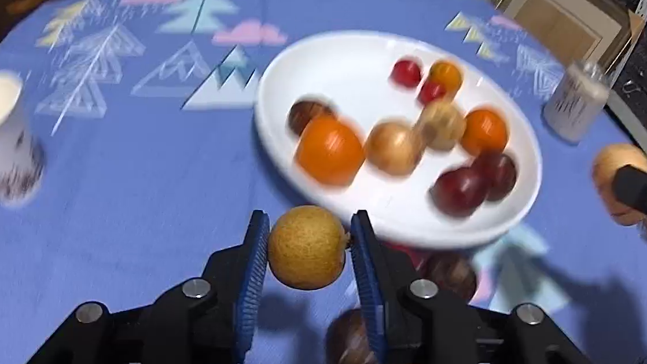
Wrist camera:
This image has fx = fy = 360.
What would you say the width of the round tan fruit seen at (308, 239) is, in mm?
roughly 26 mm

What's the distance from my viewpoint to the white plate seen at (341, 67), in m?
I'd say 0.363 m.

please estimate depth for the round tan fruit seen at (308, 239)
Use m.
About 0.110 m from the camera.

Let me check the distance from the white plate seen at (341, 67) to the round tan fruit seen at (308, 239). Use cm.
Estimated: 27.6 cm.

